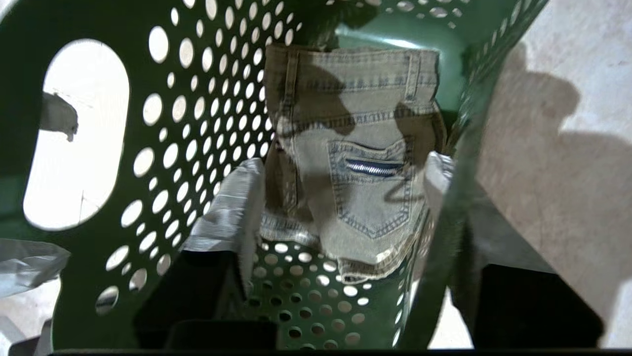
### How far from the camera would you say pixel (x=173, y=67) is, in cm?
17.1

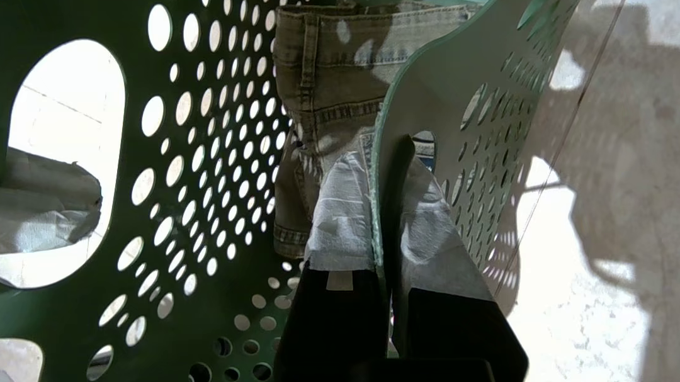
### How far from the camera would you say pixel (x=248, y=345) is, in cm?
25.7

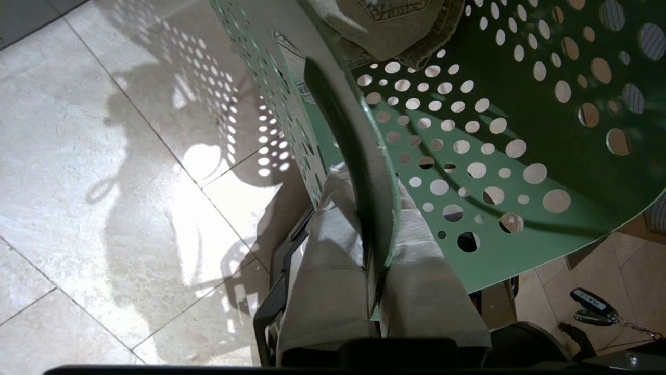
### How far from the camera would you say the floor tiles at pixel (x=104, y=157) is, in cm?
67.2

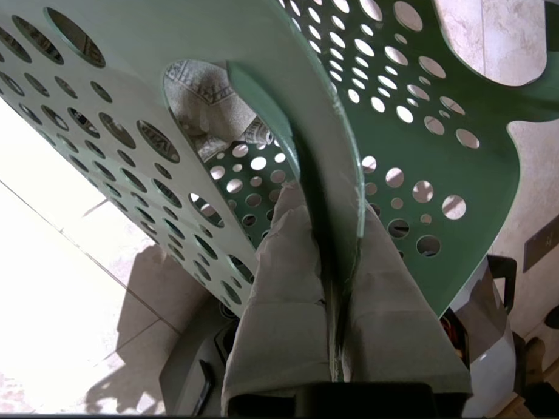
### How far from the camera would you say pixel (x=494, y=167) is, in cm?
26.1

